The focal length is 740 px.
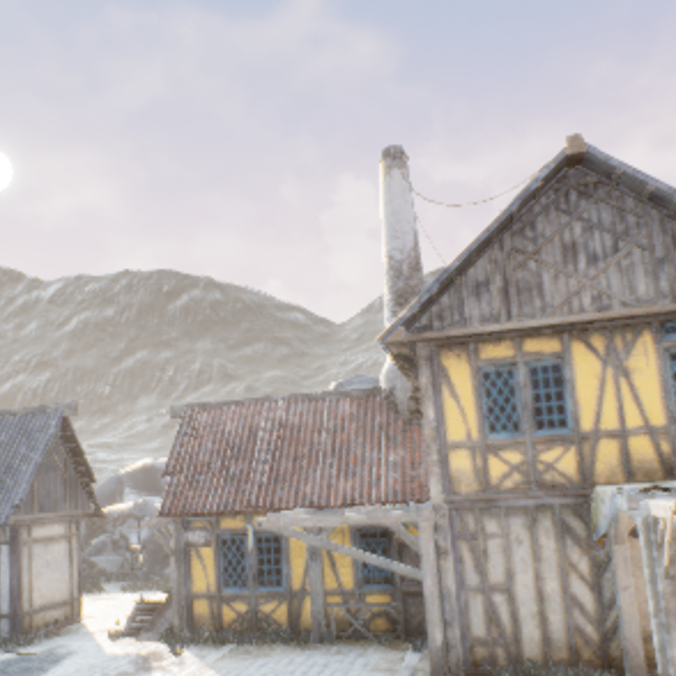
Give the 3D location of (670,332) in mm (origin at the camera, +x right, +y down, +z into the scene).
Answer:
(5525, -24, 13171)

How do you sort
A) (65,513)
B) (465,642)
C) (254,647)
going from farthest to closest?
(65,513), (254,647), (465,642)

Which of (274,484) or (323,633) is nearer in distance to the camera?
(323,633)

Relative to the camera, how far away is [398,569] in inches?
522

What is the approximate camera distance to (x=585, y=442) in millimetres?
13075

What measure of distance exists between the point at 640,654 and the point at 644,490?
11.8 ft

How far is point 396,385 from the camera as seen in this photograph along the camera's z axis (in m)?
18.4

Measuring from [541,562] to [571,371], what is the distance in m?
3.33

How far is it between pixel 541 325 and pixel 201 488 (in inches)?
349

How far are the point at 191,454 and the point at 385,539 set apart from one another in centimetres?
543

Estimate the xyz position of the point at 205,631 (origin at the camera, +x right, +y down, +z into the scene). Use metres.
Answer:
(-3.06, 6.77, 16.24)

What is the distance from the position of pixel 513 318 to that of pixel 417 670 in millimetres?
6556

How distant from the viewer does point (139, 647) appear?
52.8 feet

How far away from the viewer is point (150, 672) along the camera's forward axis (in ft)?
45.0

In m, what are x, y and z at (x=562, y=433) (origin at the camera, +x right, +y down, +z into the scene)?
(3.80, 1.72, 13.17)

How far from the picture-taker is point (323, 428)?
1849cm

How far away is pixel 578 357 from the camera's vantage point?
13361mm

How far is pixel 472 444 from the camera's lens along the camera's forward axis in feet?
43.9

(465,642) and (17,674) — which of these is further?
(17,674)

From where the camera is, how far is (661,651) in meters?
9.45

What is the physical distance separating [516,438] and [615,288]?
119 inches

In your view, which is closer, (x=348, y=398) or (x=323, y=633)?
(x=323, y=633)

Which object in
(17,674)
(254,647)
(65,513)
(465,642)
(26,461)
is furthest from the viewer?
(65,513)
